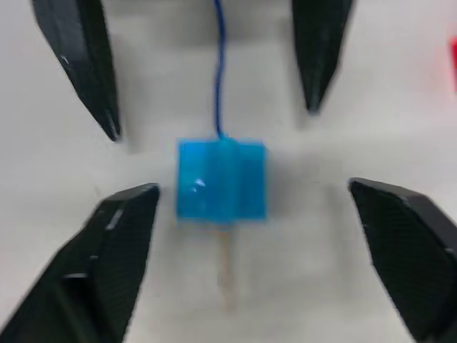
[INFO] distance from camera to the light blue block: 3.9 in.
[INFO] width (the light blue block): 1.3 in.
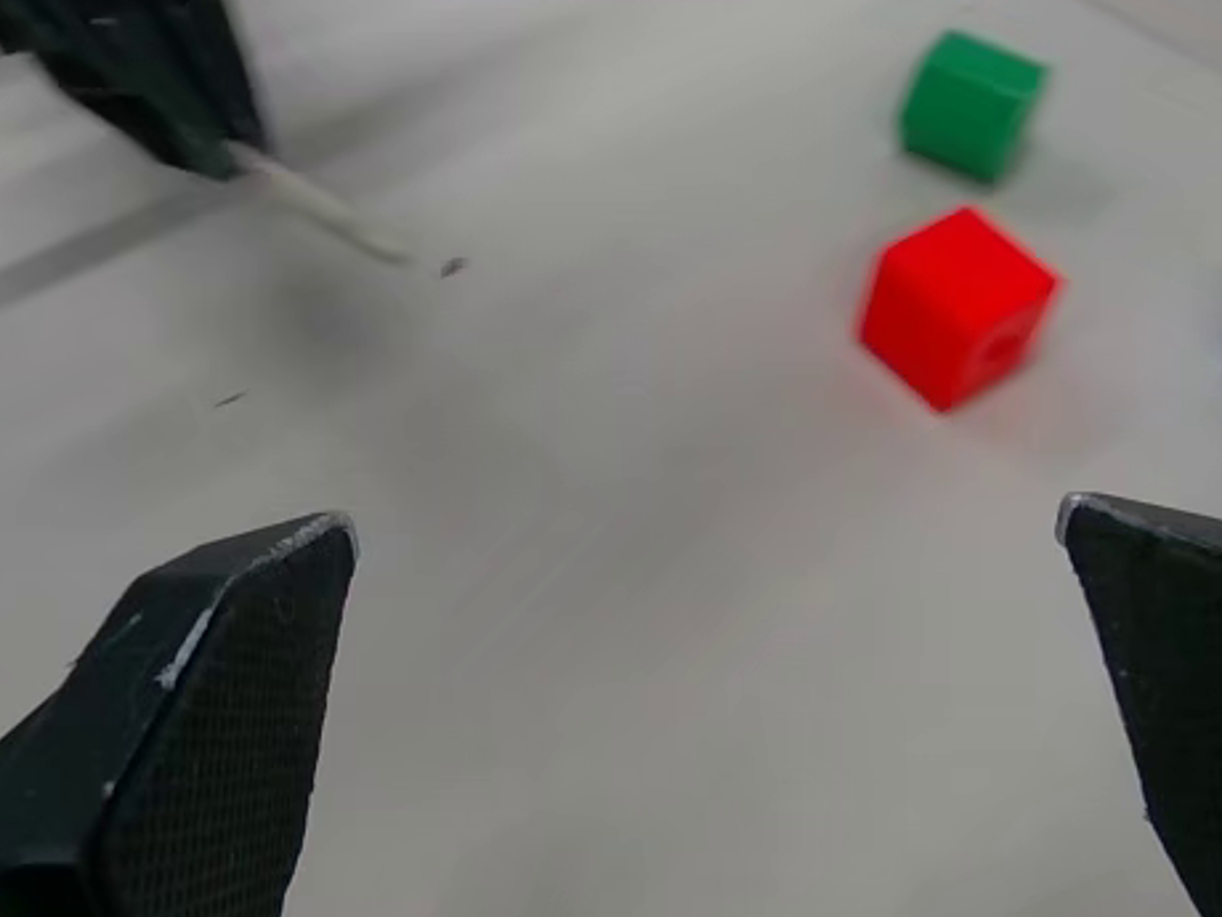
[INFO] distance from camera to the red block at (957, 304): 8.6 in.
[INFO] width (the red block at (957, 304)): 1.5 in.
